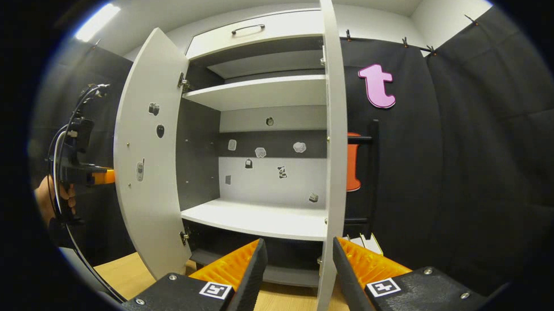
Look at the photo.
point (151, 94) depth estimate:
19.8 centimeters
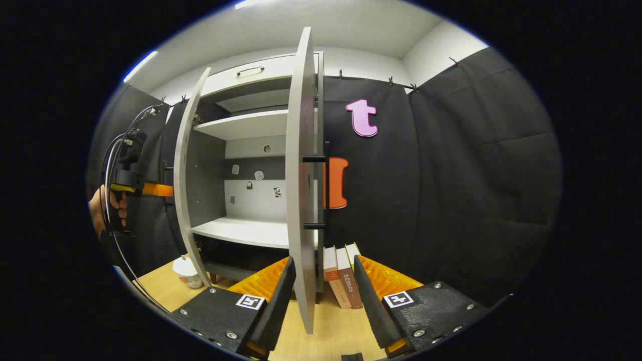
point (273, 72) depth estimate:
20.5 centimeters
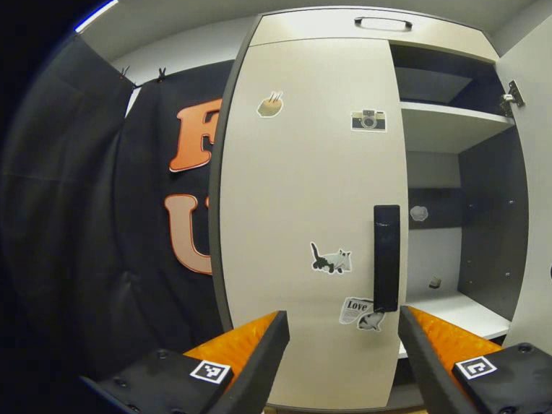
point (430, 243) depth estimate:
47.8 centimeters
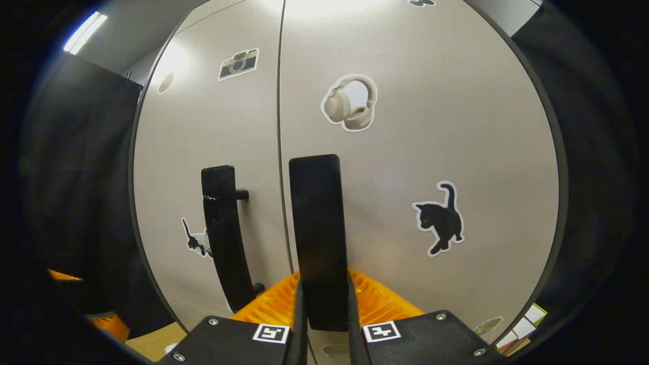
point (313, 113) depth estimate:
15.4 centimeters
